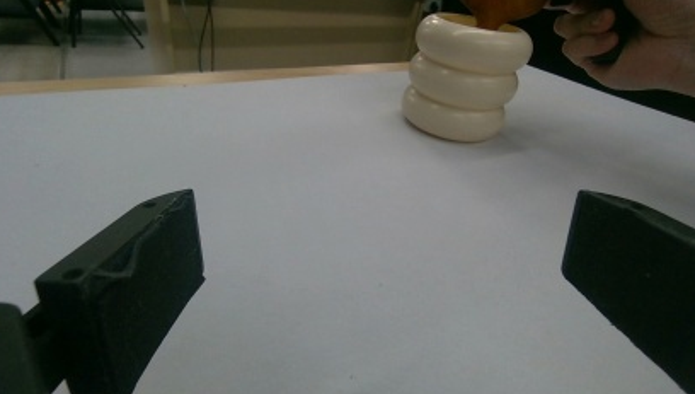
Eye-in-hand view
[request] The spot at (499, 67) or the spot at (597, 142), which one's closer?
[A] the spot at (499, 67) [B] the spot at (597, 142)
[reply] A
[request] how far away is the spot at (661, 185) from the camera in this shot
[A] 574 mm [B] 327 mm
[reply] B
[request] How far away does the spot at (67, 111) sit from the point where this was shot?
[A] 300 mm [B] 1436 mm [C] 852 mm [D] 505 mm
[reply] A
